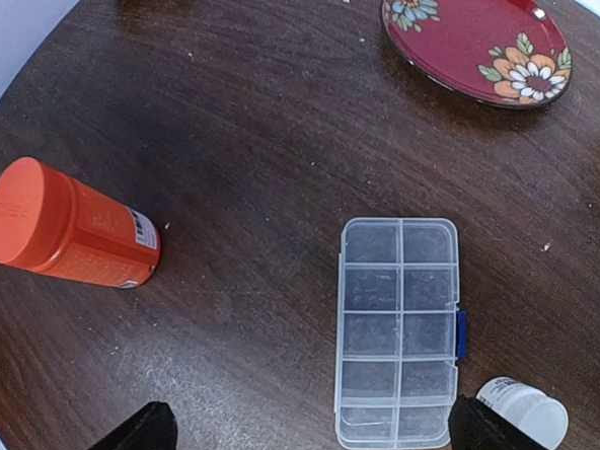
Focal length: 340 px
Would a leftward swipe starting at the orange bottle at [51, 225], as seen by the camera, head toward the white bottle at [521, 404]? no
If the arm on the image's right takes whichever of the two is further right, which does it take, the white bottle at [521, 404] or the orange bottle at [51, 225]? the white bottle
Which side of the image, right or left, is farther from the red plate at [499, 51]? left
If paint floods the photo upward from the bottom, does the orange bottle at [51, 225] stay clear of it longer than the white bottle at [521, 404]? yes
